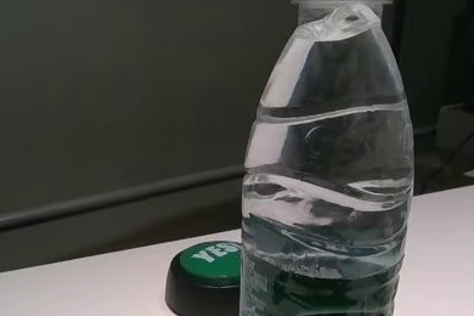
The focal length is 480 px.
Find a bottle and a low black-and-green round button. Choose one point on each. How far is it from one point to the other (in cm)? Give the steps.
Bottle: pixel (327, 185), depth ~ 16.7 cm
Low black-and-green round button: pixel (203, 277), depth ~ 34.8 cm
Difference in the image plane ~ 7.4 cm
Depth difference = 34.8 - 16.7 = 18.1 cm
Distance = sqrt(difference in the image plane**2 + depth difference**2) = sqrt(7.4**2 + 18.1**2) = 19.6 cm
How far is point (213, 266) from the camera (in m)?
0.36
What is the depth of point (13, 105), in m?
0.79
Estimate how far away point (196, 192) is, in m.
1.06
